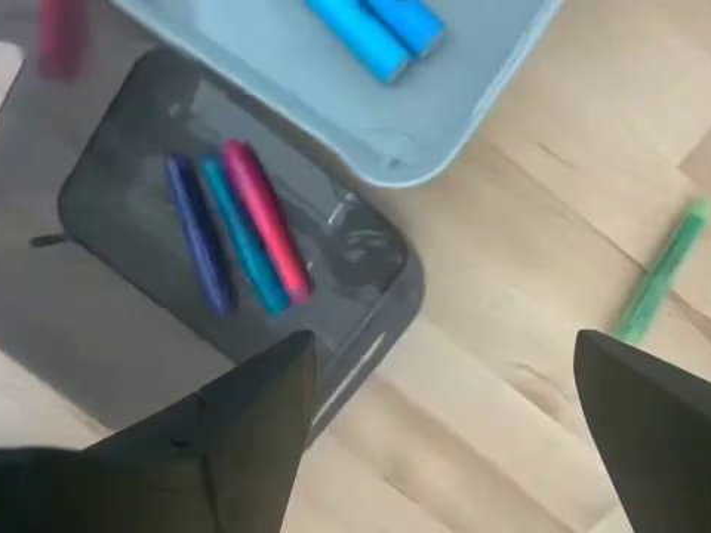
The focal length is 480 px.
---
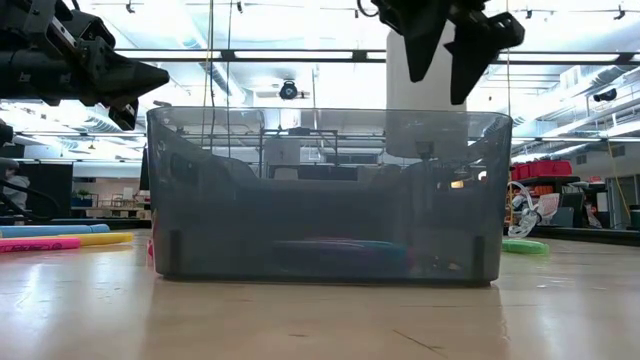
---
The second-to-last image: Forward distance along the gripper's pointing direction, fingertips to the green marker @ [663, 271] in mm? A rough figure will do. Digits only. 129
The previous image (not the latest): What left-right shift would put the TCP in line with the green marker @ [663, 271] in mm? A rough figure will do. 119 right
